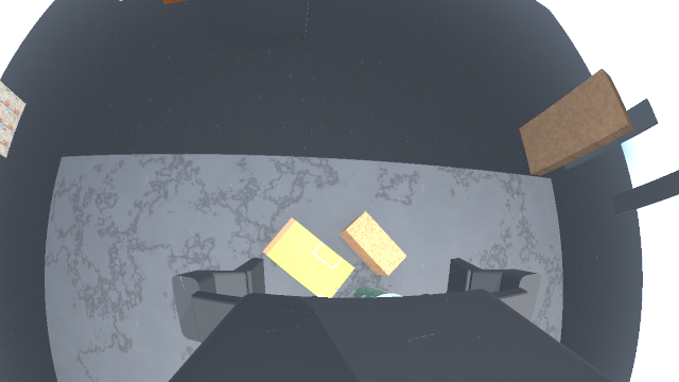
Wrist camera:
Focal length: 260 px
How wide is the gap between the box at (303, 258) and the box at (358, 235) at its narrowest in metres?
0.02
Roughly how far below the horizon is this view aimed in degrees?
71
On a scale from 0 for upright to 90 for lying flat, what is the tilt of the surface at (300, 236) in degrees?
90
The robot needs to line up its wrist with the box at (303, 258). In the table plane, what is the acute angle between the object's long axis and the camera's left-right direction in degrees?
38
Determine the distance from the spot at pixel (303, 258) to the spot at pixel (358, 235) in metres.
0.09
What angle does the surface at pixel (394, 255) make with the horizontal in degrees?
0
